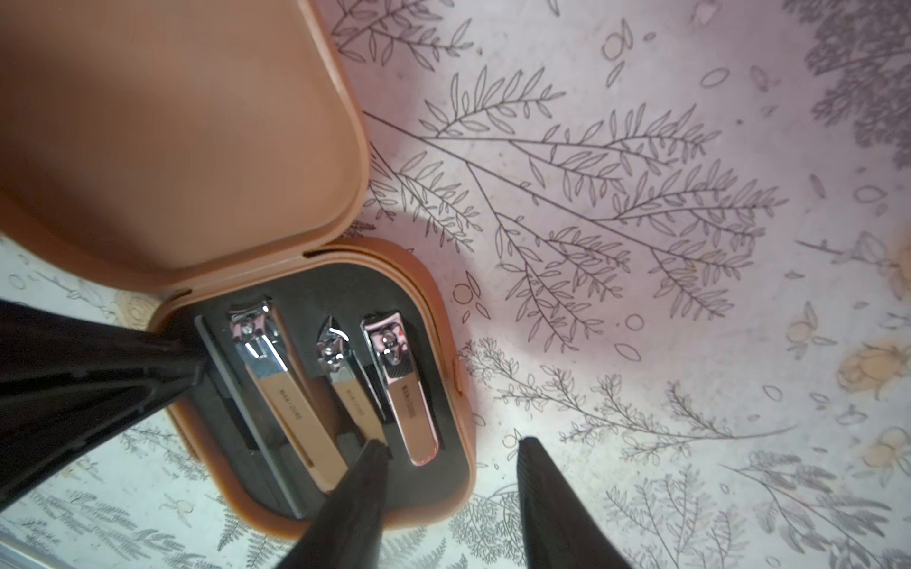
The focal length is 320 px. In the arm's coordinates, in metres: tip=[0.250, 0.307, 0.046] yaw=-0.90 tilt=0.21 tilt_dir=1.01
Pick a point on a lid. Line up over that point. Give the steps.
Lid: pixel (173, 123)
Where the gripper would land: (456, 413)
Gap right in the image ~ -0.077 m
Gap up in the image ~ 0.088 m
Image right, in the arm's axes = (cos(yaw), sin(yaw)) = (cos(-0.90), sin(-0.90)) = (0.622, -0.783)
Image up, in the arm's axes = (-sin(yaw), cos(yaw)) = (0.783, 0.622)
Move = gap right * image right + gap up * image up = -0.077 * (0.622, -0.783) + 0.088 * (0.783, 0.622) = (0.021, 0.115) m
New position = tip + move = (0.250, 0.307) + (0.021, 0.115) = (0.271, 0.422) m
Distance to move = sqrt(0.021**2 + 0.115**2) = 0.117 m
Lined up to begin with (within 0.02 m)? 0.117 >= 0.02, so no
